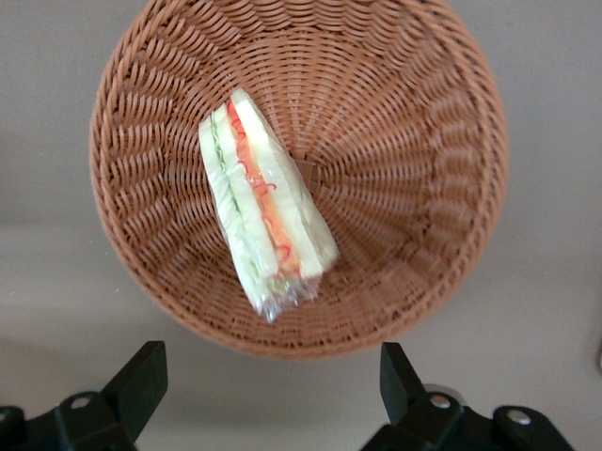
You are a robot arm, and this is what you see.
need distance the spot at pixel (377, 23) to the spot at pixel (270, 171)
[cm] 13.0 cm
I need to know which is nearer the camera, the spot at pixel (476, 321) or the spot at pixel (263, 188). the spot at pixel (263, 188)
Could you estimate how far the spot at pixel (483, 225) is from the camera, in cm? 26.4 cm
What depth would a depth sensor at the camera report for the spot at pixel (270, 171), in cm? 22.6 cm
What depth does the camera see the spot at pixel (571, 86) at, in cm? 28.5 cm
What's the distance from my viewpoint to the spot at pixel (563, 401), in cm? 38.1 cm
